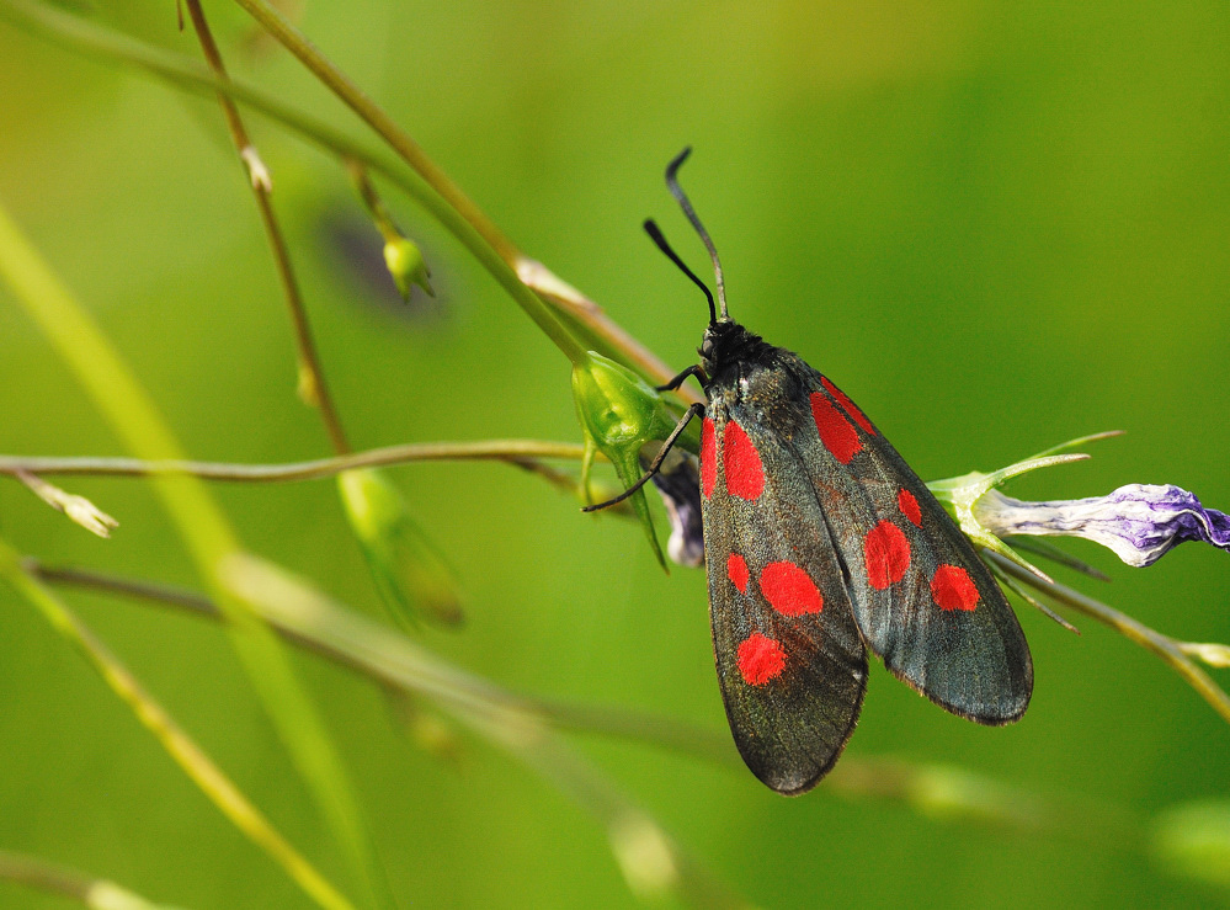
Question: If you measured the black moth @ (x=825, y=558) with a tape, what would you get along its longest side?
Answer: 23 mm.

